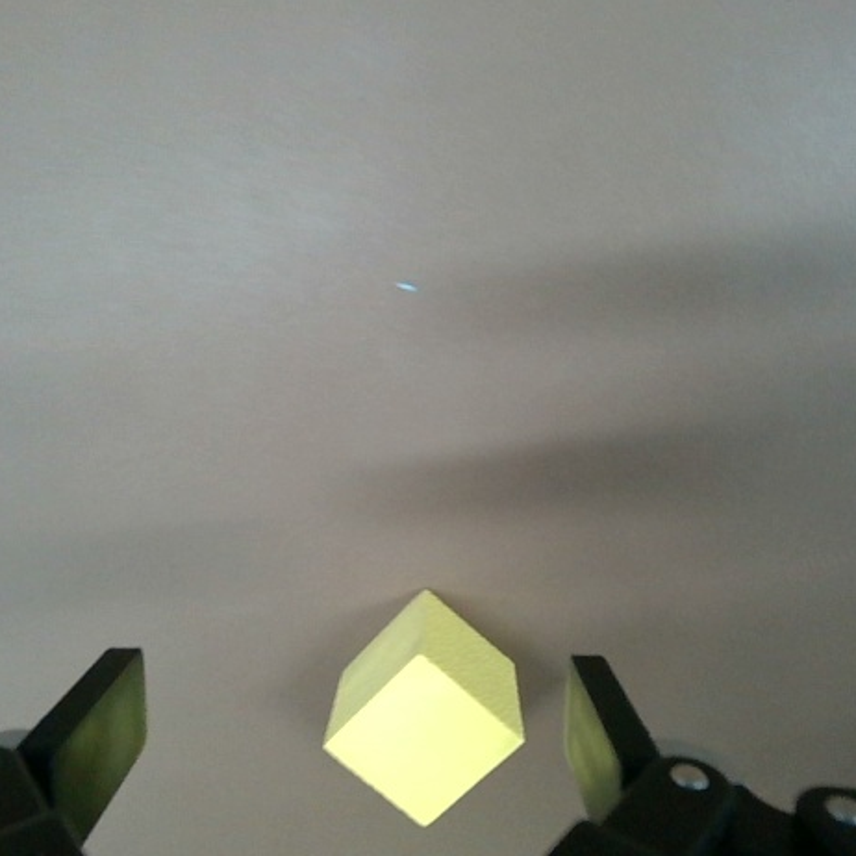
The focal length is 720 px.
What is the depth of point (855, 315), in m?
0.309
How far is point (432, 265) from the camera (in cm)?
31.6
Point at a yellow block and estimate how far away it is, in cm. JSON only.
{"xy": [423, 730], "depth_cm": 30.3}
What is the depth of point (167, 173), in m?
0.314
